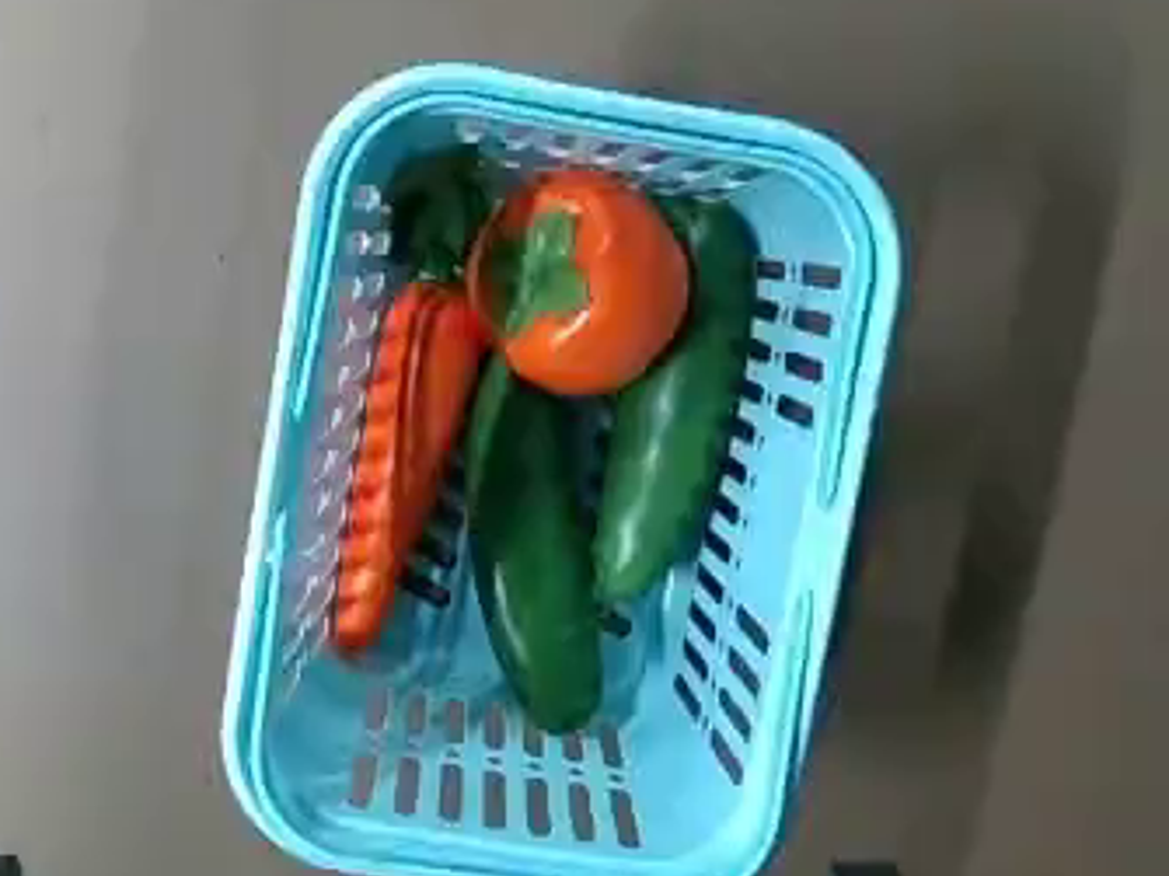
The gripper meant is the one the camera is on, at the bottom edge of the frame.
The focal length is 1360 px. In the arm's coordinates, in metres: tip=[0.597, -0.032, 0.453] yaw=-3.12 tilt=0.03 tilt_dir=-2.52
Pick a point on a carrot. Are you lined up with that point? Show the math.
Carrot: pixel (430, 333)
Where the gripper would land: (468, 432)
Error right in the image ≈ -0.014 m
Error up in the image ≈ 0.042 m
Image right, in the arm's axes = (cos(yaw), sin(yaw)) = (cos(-3.12), sin(-3.12)) = (-1.000, -0.022)
Image up, in the arm's axes = (-sin(yaw), cos(yaw)) = (0.022, -1.000)
Move = error right × image right + error up × image up = -0.014 × (-1.000, -0.022) + 0.042 × (0.022, -1.000) = (0.015, -0.042) m
Target = tip + move = (0.597, -0.032) + (0.015, -0.042) = (0.612, -0.074) m
Distance to move = √(0.015² + (-0.042)²) = 0.045 m
Lined up (within 0.02 m)? 0.045 ≥ 0.02, so no
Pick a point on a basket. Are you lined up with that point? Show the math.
Basket: pixel (392, 762)
Where the gripper would land: (468, 432)
Error right in the image ≈ -0.031 m
Error up in the image ≈ -0.123 m
Image right, in the arm's axes = (cos(yaw), sin(yaw)) = (cos(-3.12), sin(-3.12)) = (-1.000, -0.022)
Image up, in the arm's axes = (-sin(yaw), cos(yaw)) = (0.022, -1.000)
Move = error right × image right + error up × image up = -0.031 × (-1.000, -0.022) + (-0.123) × (0.022, -1.000) = (0.028, 0.124) m
Target = tip + move = (0.597, -0.032) + (0.028, 0.124) = (0.625, 0.092) m
Distance to move = √(0.028² + 0.124²) = 0.127 m
Lined up (within 0.02 m)? 0.127 ≥ 0.02, so no
